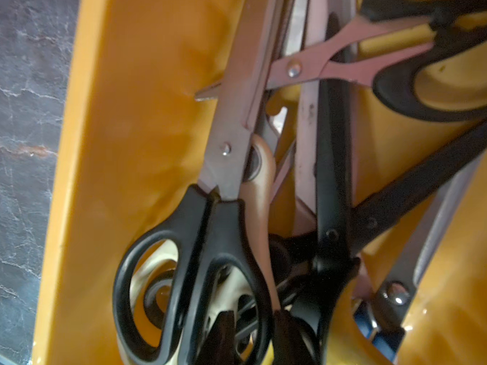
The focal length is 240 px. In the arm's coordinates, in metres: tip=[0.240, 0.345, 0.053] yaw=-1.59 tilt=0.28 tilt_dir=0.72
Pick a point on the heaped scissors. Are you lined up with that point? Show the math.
Heaped scissors: at (205, 225)
Spot straight below the gripper: (251, 327)
Offset right in the image ≈ -0.020 m
Offset up in the image ≈ 0.036 m
Image right, in the arm's axes = (cos(yaw), sin(yaw)) = (cos(-1.59), sin(-1.59)) = (-0.019, -1.000)
Image up, in the arm's axes = (-sin(yaw), cos(yaw)) = (1.000, -0.019)
Move = offset right · image right + offset up · image up = -0.020 · (-0.019, -1.000) + 0.036 · (1.000, -0.019) = (0.036, 0.019) m
Goal = tip + move = (0.240, 0.345) + (0.036, 0.019) = (0.276, 0.364) m
Distance to move = √(0.036² + 0.019²) = 0.041 m
Lined up (within 0.02 m)? 0.041 ≥ 0.02, so no
